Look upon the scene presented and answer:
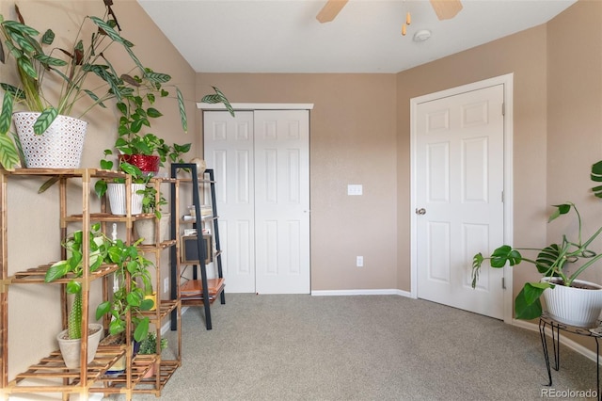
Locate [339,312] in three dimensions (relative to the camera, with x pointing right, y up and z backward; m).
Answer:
(0.35, -1.02, -2.39)

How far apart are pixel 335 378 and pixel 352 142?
215 centimetres

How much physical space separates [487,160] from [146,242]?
2690 millimetres

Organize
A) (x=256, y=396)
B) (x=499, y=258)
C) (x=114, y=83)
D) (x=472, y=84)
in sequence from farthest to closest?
(x=472, y=84), (x=499, y=258), (x=256, y=396), (x=114, y=83)

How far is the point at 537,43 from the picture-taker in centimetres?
206

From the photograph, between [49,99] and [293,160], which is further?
[293,160]

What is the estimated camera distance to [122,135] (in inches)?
61.7

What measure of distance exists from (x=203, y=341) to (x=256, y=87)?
2.42m

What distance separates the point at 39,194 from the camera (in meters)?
1.11

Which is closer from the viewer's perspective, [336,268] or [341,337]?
[341,337]

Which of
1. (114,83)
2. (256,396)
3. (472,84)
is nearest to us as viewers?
(114,83)

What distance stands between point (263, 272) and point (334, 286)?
0.78 m

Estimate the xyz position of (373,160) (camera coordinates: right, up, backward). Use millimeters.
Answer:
(792, 434, -2850)

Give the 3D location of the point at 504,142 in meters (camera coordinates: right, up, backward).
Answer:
(1.70, 0.48, -2.19)

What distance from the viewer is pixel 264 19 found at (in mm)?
1938

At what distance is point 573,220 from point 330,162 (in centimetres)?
196

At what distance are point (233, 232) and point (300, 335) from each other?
130 centimetres

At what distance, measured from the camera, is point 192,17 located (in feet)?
6.29

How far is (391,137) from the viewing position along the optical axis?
9.33 ft

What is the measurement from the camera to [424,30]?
6.83 feet

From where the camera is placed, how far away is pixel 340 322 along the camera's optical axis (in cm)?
221

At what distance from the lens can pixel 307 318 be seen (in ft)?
7.47

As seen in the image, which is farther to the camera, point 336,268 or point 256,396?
point 336,268
